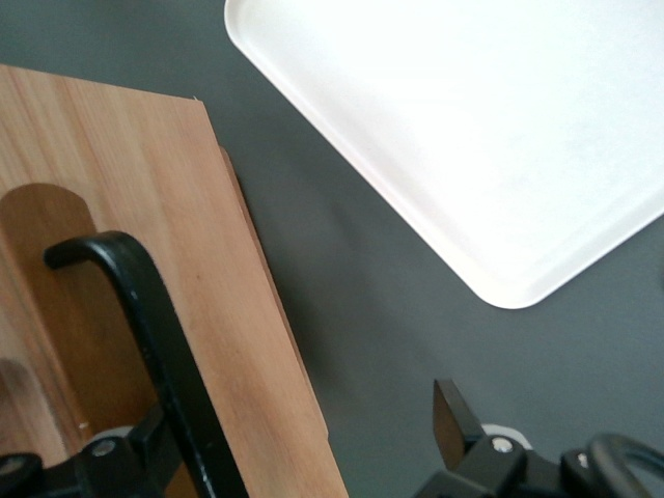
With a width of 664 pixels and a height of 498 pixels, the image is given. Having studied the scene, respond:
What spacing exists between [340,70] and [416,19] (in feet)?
0.237

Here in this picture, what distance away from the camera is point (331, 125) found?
0.360m

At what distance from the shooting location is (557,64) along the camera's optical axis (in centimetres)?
28.2

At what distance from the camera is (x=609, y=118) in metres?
0.278

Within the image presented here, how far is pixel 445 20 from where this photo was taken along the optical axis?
0.303 metres

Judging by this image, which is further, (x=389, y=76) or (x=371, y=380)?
(x=371, y=380)

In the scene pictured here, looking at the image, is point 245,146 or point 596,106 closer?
point 596,106

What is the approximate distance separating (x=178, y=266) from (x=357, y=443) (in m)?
0.342

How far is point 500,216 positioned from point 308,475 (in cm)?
23.5

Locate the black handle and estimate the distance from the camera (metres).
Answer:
(157, 342), 0.110 metres

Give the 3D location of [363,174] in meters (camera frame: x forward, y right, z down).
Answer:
(0.355, 0.024, -0.066)

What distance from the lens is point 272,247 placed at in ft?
1.374

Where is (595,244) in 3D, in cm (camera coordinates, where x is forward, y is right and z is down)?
(29.8, 19.4, -0.4)

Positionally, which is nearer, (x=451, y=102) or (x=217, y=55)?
(x=451, y=102)

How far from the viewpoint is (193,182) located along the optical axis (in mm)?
202

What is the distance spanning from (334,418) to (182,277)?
0.323 meters

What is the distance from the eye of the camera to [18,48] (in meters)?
0.499

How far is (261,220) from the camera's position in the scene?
416 millimetres
